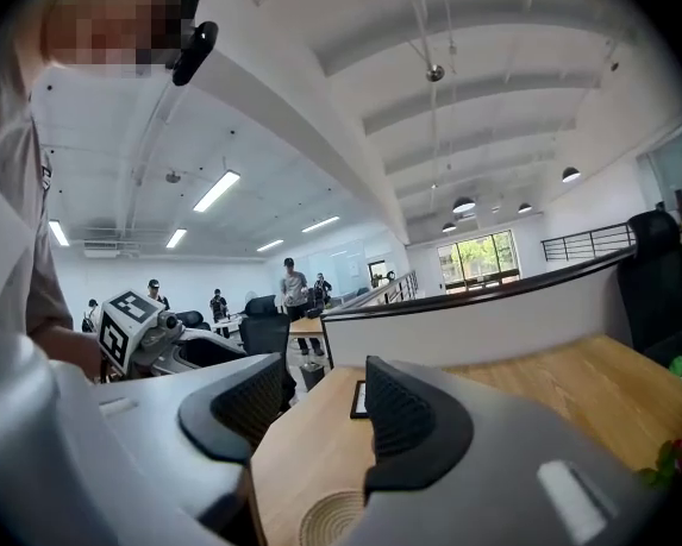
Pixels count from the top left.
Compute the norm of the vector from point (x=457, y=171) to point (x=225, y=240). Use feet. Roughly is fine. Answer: 26 feet
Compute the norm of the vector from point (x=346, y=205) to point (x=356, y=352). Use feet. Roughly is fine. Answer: 19 feet
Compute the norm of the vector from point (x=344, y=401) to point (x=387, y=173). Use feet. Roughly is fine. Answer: 16 feet
